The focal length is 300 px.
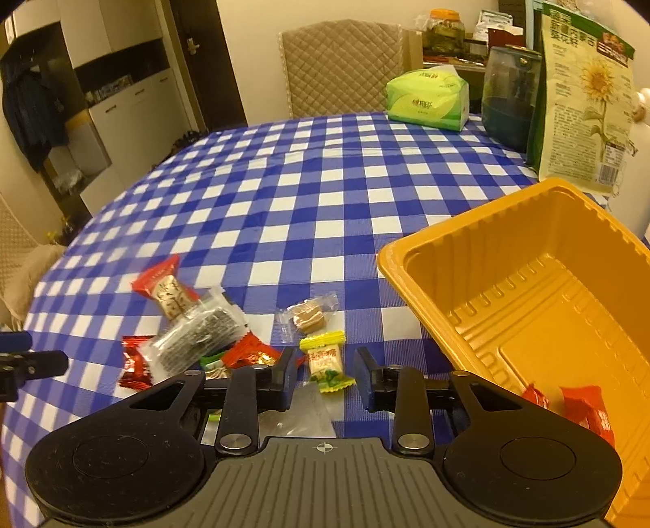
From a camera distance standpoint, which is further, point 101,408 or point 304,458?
point 101,408

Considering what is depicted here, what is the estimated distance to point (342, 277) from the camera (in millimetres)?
254

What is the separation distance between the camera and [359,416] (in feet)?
0.58

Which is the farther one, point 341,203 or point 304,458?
point 341,203

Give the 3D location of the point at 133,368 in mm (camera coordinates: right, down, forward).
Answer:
(-154, 70, 203)

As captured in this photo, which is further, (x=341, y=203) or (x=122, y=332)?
(x=341, y=203)

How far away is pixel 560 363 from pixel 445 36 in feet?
3.89

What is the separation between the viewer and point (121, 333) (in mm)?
247

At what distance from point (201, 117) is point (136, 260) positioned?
10.521 feet

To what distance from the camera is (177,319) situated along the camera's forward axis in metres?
0.22

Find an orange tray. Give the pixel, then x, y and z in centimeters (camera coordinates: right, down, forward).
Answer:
(528, 308), at (16.4, 2.2, 20.4)

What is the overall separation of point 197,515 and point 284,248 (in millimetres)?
262

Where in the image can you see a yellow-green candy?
[325, 361]

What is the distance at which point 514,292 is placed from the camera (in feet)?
0.71

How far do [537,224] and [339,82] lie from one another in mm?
974

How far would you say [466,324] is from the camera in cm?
20.6

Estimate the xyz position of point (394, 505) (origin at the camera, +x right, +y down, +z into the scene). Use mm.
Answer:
(12, 38, 40)

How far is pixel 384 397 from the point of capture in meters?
0.09

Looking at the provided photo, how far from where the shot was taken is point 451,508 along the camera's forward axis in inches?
1.47
